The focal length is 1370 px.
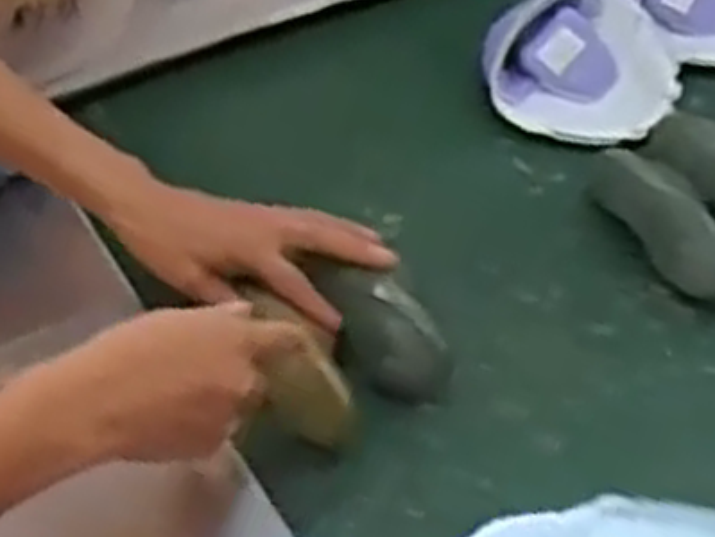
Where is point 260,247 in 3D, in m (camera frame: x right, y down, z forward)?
(-0.063, -0.013, 0.895)

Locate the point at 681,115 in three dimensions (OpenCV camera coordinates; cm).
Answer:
(24.8, -11.7, 106.4)

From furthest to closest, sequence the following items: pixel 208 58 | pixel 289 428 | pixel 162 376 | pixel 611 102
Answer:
pixel 208 58
pixel 611 102
pixel 289 428
pixel 162 376

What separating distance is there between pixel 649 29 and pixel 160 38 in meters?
0.41

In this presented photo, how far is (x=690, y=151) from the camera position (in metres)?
1.03

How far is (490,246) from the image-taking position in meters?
1.02

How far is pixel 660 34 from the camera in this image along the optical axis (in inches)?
43.58

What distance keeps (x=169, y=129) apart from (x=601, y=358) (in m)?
0.42

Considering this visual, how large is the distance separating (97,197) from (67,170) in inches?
1.07

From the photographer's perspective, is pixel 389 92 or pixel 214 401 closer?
pixel 214 401

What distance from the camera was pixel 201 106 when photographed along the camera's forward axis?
1.17m

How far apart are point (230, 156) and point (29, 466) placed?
1.529 feet

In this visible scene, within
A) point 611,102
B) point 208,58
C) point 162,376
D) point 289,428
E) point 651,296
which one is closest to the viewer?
point 162,376

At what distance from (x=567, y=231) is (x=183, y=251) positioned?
0.975 ft

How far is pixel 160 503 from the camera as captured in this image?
0.85 m

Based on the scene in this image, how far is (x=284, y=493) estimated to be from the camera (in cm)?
85.9

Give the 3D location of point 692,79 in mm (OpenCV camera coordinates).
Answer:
(271, -153, 1130)

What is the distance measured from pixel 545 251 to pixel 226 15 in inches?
15.18

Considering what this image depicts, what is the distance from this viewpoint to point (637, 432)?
90.5 cm

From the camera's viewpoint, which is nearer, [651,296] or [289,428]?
[289,428]

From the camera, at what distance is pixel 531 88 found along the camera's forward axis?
1114 millimetres

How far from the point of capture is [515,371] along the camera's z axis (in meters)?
0.95

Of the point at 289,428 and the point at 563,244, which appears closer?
the point at 289,428
